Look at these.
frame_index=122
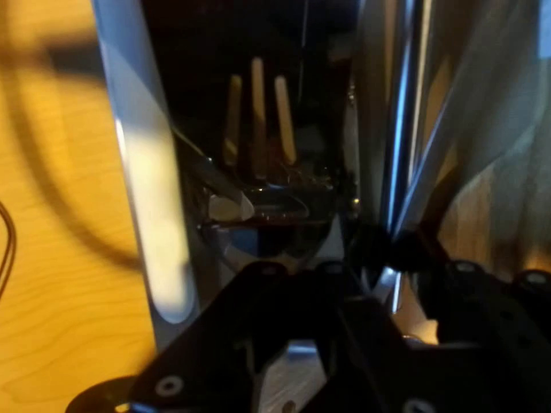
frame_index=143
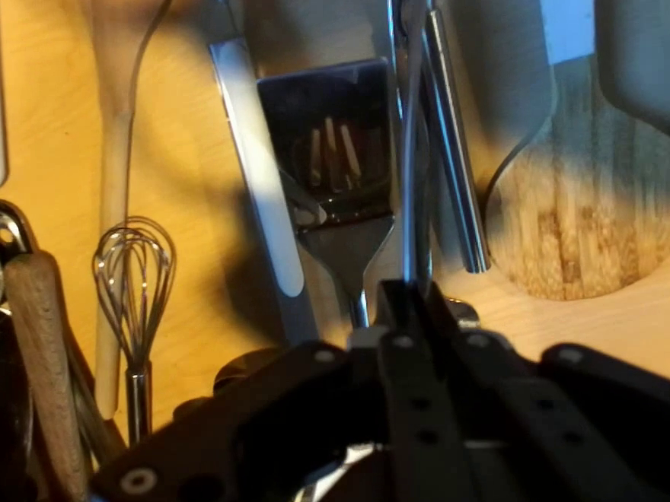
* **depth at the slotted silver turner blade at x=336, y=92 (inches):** 9.4
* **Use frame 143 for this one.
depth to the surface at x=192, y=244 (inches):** 12.0
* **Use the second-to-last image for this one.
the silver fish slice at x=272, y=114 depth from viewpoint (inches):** 6.2
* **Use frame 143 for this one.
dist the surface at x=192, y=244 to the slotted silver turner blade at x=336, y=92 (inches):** 4.8
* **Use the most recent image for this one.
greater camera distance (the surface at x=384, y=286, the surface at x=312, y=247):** surface at x=312, y=247
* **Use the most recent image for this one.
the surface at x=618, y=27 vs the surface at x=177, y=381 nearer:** surface at x=618, y=27
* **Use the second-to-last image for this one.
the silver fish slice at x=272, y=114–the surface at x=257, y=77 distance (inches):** 0.6
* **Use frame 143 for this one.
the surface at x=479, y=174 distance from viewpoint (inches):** 11.7
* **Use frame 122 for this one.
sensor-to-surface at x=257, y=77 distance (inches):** 6.1
